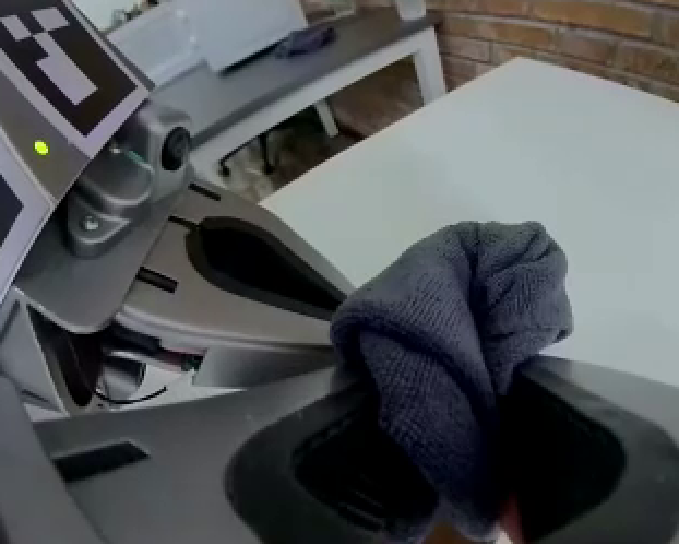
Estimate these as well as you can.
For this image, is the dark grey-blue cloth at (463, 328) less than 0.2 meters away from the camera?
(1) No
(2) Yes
(2) Yes
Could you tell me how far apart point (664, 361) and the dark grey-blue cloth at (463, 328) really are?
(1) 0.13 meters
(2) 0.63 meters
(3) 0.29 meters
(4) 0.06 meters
(1) 0.13 meters
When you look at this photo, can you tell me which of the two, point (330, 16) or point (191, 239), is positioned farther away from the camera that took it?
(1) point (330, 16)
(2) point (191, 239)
(1) point (330, 16)
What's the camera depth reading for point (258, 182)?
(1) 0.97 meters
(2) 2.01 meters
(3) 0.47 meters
(2) 2.01 meters
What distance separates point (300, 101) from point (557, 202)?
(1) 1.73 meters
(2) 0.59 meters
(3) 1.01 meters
(2) 0.59 meters
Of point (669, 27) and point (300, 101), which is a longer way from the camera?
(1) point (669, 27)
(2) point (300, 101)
(2) point (300, 101)
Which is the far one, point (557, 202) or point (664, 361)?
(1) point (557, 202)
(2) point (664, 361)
(1) point (557, 202)
